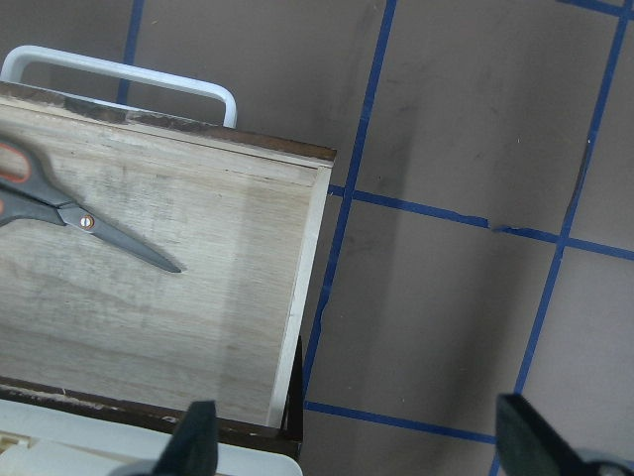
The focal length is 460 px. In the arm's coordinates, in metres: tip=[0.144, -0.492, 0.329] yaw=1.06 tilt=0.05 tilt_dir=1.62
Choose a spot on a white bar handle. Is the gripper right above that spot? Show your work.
White bar handle: at (21, 57)
Where the gripper would land: (319, 270)
Gap right in the image: about -0.212 m
Gap up in the image: about 0.179 m
Image right, in the arm's axes = (cos(yaw), sin(yaw)) = (cos(1.06), sin(1.06)) = (0.489, 0.872)
Image up, in the arm's axes = (-sin(yaw), cos(yaw)) = (-0.872, 0.489)
Move = gap right * image right + gap up * image up = -0.212 * (0.489, 0.872) + 0.179 * (-0.872, 0.489) = (-0.260, -0.097) m
Target = tip + move = (0.144, -0.492) + (-0.260, -0.097) = (-0.116, -0.589) m
Distance to move = sqrt((-0.260)^2 + (-0.097)^2) = 0.278 m
Lined up (within 0.02 m)? 0.278 >= 0.02, so no
